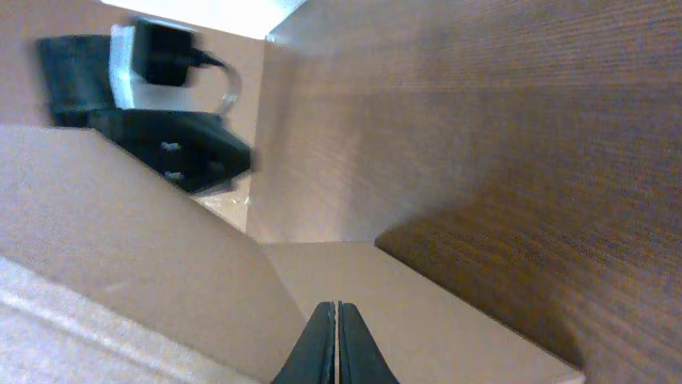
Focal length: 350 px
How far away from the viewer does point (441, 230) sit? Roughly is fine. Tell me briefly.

Point (441, 230) appears at a camera distance of 0.23 m.

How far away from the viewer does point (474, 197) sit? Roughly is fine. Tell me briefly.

Point (474, 197) appears at a camera distance of 0.21 m.

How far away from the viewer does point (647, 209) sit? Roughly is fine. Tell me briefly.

Point (647, 209) appears at a camera distance of 0.13 m.

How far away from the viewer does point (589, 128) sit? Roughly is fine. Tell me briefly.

Point (589, 128) appears at a camera distance of 0.15 m.

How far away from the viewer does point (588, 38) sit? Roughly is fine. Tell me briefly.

Point (588, 38) appears at a camera distance of 0.15 m.

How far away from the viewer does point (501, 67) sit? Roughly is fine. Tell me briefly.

Point (501, 67) appears at a camera distance of 0.19 m.

